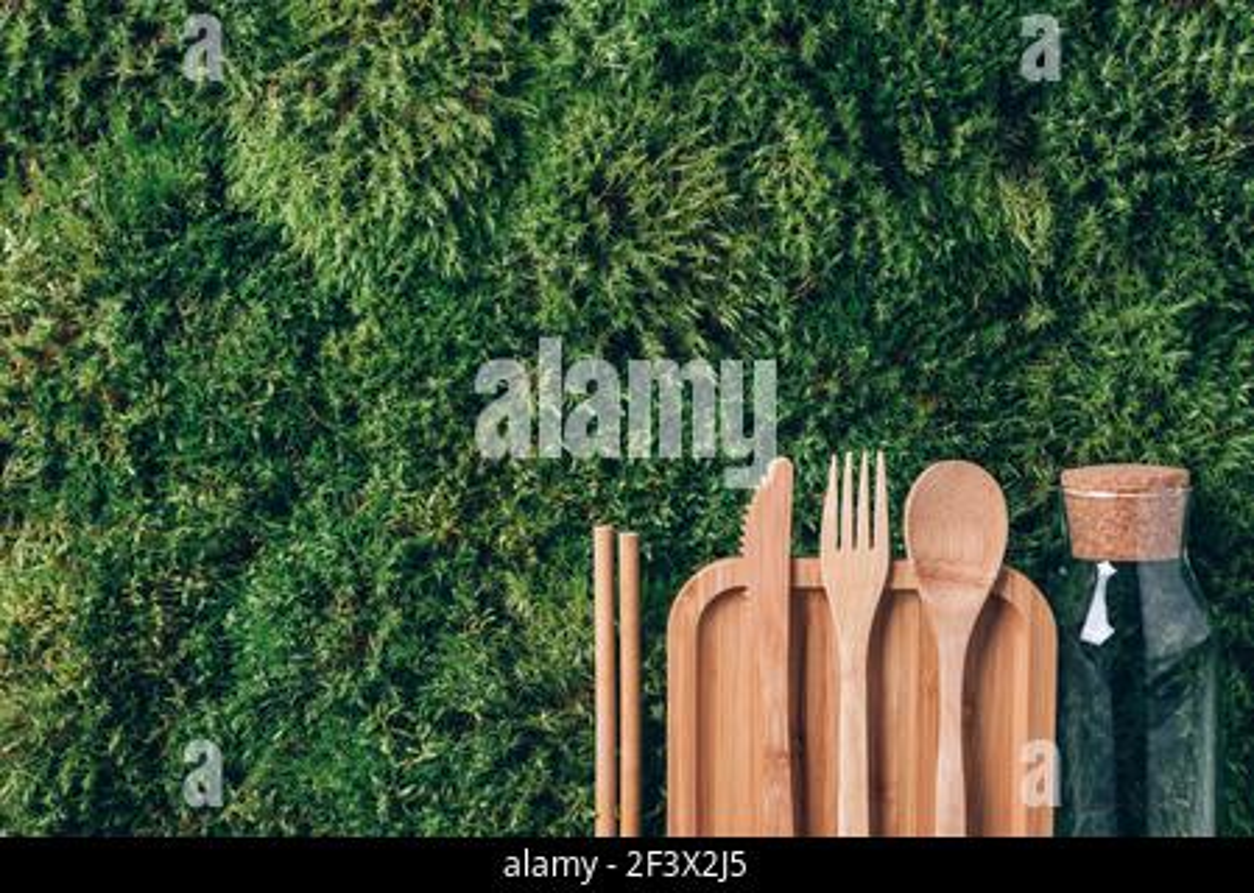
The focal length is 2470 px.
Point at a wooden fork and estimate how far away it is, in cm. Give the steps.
Pixel: (853, 623)
Edges: (850, 453), (853, 835)
Size in pixels = √((853 − 850)² + (835 − 453)²) = 382 px
True size ≈ 14.6 cm
Distance = focal length × true size ÷ size in pixels = 2470 × 14.6 ÷ 382 = 94.4 cm
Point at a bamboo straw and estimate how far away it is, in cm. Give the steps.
Pixel: (604, 676)
Edges: (601, 526), (607, 835)
Size in pixels = √((607 − 601)² + (835 − 526)²) = 309 px
True size ≈ 12.0 cm
Distance = focal length × true size ÷ size in pixels = 2470 × 12.0 ÷ 309 = 95.9 cm
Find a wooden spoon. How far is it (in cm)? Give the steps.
Pixel: (953, 598)
Edges: (948, 835), (956, 461)
Size in pixels = √((956 − 948)² + (835 − 461)²) = 374 px
True size ≈ 14.2 cm
Distance = focal length × true size ÷ size in pixels = 2470 × 14.2 ÷ 374 = 93.8 cm
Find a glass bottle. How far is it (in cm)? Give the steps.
Pixel: (1132, 659)
Edges: (1121, 467), (1143, 835)
Size in pixels = √((1143 − 1121)² + (835 − 467)²) = 369 px
True size ≈ 13.9 cm
Distance = focal length × true size ÷ size in pixels = 2470 × 13.9 ÷ 369 = 93.0 cm
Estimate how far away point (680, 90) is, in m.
0.97
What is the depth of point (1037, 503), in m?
0.97
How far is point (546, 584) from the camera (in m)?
0.99
